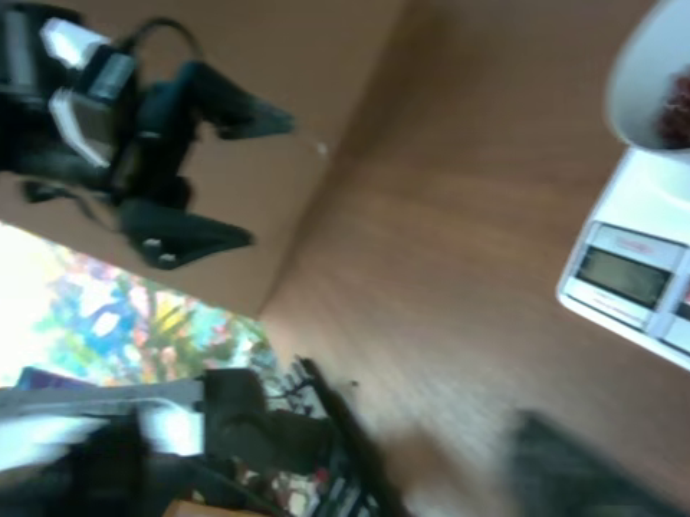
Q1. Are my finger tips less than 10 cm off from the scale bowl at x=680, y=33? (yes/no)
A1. no

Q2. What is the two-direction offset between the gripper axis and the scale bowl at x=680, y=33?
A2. right by 19.4 cm, then up by 7.8 cm

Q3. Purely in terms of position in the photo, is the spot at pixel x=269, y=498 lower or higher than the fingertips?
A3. lower

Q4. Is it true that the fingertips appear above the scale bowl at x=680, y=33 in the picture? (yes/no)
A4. no

